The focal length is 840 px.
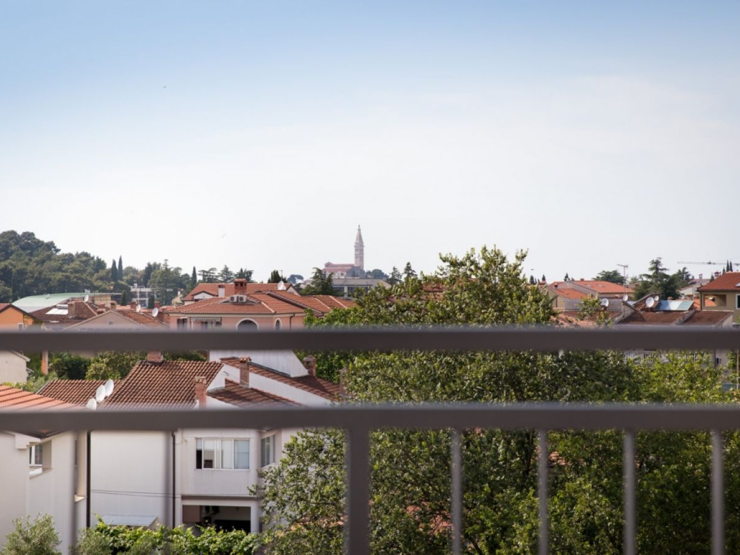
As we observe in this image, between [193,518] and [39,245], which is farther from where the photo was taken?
[39,245]

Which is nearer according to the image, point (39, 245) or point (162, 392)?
point (162, 392)

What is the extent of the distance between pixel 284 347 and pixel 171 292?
207ft

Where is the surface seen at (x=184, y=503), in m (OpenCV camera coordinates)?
(-0.35, 0.42, 1.57)

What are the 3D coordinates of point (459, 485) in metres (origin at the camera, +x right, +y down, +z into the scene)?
(0.17, 0.39, 1.57)

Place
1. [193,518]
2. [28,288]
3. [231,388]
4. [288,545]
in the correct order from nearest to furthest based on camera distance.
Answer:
[193,518] < [231,388] < [288,545] < [28,288]

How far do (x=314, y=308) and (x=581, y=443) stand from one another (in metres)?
48.8

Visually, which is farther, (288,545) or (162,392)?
(162,392)

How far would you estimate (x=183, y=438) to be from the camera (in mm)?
1450

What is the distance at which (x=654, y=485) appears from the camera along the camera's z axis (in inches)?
95.4

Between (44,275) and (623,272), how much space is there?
144ft

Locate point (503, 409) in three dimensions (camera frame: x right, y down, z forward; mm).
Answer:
(224, 221, 1412)

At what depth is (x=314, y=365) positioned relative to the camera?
32850 millimetres

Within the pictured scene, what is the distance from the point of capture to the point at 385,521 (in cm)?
315

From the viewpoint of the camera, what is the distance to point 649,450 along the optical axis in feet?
5.89

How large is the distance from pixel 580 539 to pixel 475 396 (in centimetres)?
1282

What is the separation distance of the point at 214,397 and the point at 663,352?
3.66 feet

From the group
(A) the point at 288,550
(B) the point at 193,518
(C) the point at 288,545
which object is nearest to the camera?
(B) the point at 193,518

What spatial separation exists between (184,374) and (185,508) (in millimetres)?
6866

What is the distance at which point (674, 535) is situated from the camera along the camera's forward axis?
2.58 meters

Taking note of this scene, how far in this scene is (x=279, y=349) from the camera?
55.9 inches

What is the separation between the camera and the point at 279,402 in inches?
59.4

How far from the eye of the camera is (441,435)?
156cm
